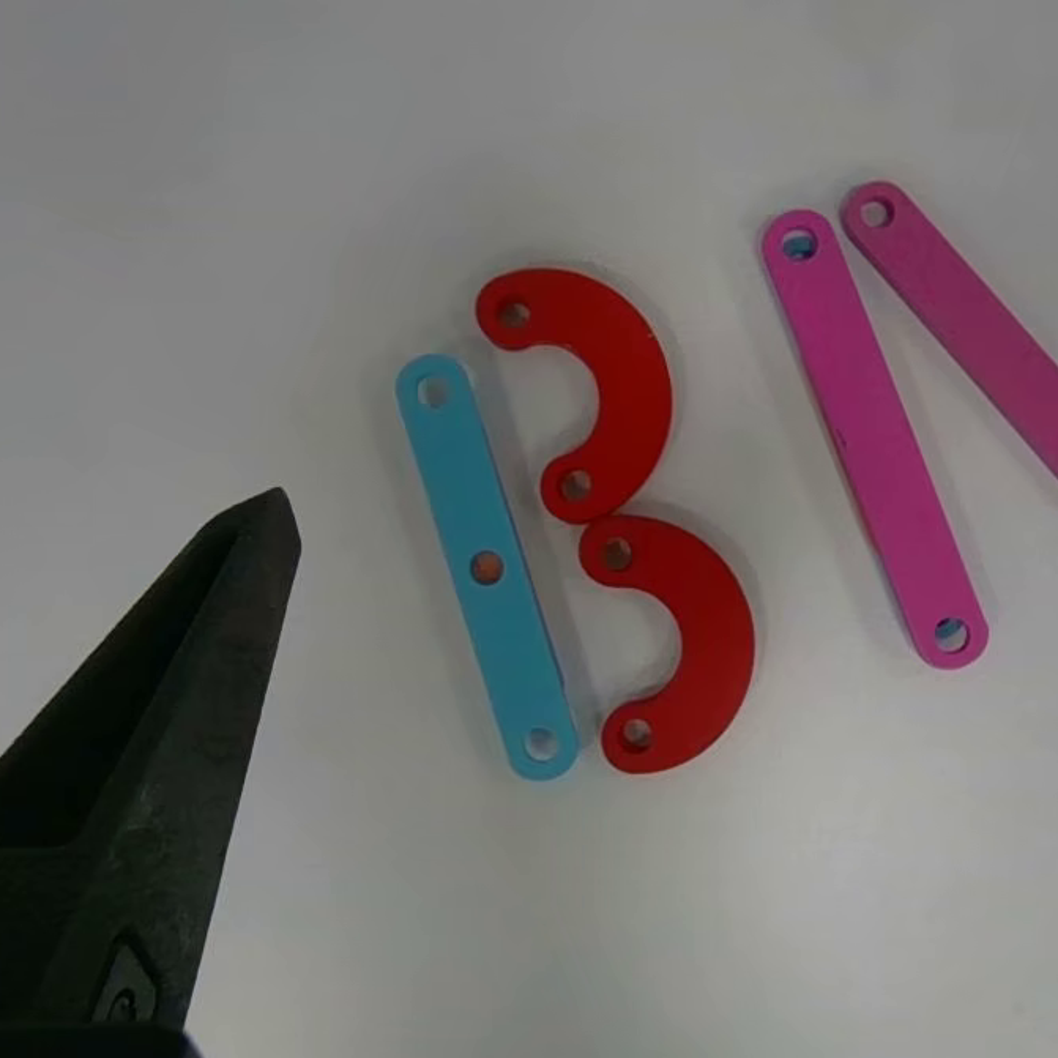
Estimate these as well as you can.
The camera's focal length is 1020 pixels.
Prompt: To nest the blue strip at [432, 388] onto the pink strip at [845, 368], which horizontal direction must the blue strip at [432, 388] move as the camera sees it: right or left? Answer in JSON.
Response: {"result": "right"}

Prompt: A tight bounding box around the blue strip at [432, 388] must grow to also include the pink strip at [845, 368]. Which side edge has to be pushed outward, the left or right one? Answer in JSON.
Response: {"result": "right"}

